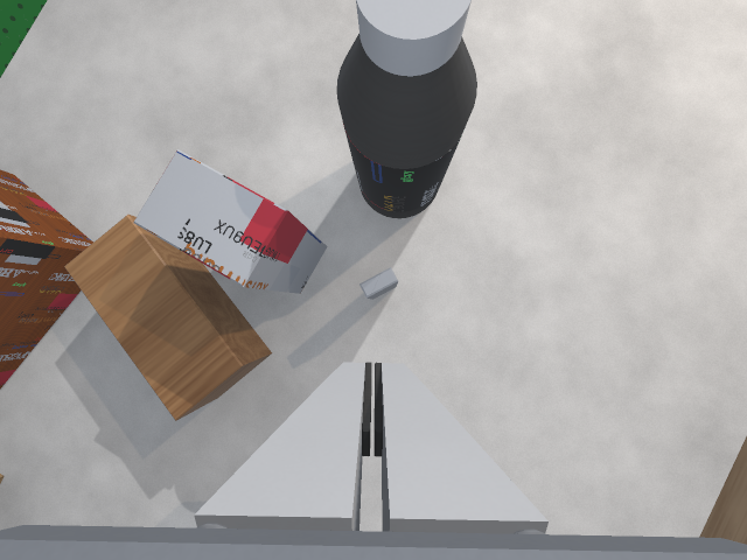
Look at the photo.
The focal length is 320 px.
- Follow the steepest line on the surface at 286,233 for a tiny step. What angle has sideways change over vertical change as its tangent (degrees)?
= 0
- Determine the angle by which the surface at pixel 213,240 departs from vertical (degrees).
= 90
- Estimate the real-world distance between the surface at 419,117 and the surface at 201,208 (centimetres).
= 8.9
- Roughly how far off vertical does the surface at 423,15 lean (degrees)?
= 90
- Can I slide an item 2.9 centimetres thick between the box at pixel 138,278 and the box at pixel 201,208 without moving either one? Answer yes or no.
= No
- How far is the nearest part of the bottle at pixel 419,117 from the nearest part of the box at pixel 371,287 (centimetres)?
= 3.7
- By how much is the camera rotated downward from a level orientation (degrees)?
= 85
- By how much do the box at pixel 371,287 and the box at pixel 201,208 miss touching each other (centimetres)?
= 3.6
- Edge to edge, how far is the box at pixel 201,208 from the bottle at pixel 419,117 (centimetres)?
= 3.7
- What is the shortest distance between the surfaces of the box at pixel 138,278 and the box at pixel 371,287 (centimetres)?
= 7.1
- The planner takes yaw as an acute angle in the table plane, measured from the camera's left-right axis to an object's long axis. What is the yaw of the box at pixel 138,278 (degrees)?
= 50
